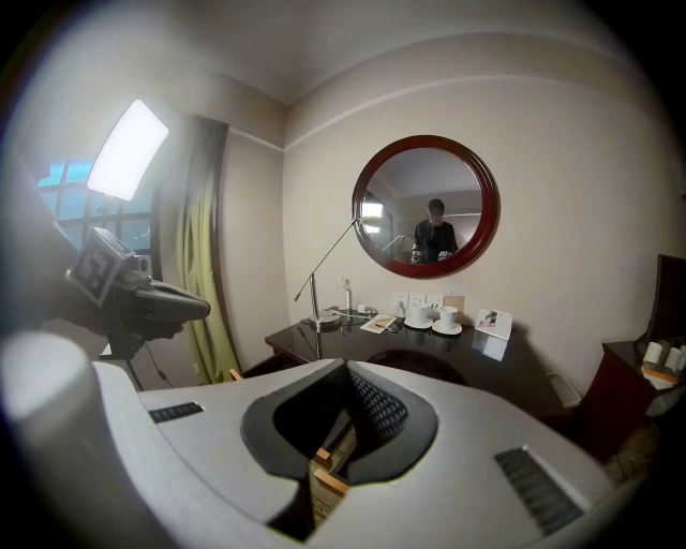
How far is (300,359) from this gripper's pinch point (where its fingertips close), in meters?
0.553

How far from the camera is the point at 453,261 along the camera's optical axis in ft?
2.307

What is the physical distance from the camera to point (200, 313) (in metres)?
0.181

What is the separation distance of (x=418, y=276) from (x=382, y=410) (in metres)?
0.843

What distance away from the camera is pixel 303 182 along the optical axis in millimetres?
1214

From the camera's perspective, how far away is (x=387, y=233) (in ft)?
2.930

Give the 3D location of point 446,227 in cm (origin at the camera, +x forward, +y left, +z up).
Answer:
(71.1, -52.3, 25.6)

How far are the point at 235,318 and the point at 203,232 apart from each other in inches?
26.72

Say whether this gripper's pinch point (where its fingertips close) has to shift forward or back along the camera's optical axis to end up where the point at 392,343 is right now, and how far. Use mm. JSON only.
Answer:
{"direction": "forward", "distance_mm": 527}

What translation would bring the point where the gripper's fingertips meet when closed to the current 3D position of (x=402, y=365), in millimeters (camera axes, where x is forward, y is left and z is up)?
(388, -212, -241)

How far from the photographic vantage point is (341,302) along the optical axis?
1153 millimetres

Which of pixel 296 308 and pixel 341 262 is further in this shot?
pixel 296 308

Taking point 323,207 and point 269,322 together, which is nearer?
point 323,207

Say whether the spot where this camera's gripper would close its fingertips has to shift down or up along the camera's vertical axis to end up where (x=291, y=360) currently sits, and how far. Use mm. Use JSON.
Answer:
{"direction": "down", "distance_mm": 302}

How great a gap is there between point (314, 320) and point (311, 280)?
218 mm

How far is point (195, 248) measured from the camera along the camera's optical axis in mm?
910

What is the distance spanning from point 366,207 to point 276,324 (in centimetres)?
122.8

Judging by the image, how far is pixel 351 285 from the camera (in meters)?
1.089

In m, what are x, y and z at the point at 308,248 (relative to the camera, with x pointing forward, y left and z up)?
(1.271, 0.273, 0.245)

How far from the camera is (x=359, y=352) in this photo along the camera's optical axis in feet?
1.955

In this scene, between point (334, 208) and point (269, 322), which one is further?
point (269, 322)

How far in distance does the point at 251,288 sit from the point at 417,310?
47.06 inches

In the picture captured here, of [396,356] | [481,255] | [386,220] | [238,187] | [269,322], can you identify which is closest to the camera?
[396,356]

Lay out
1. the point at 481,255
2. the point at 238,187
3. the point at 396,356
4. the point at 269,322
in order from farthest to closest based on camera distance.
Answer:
the point at 269,322 → the point at 238,187 → the point at 481,255 → the point at 396,356

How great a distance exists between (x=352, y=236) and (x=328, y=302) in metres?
0.525

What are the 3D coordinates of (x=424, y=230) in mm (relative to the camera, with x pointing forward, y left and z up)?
(774, -433, 255)

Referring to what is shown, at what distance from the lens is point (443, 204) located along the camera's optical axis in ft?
2.305
